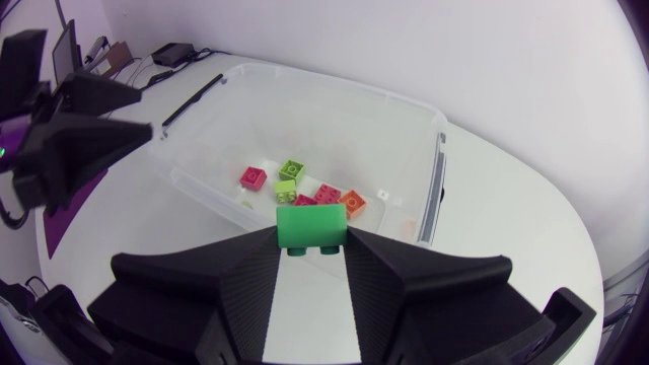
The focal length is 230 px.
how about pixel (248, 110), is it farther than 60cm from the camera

nope

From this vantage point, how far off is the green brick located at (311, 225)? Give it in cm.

10.0cm

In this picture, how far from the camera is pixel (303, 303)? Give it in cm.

26.6cm

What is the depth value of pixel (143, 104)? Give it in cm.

58.6cm

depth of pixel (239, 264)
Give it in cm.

5.2cm

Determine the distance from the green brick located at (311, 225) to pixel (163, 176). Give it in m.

0.170m

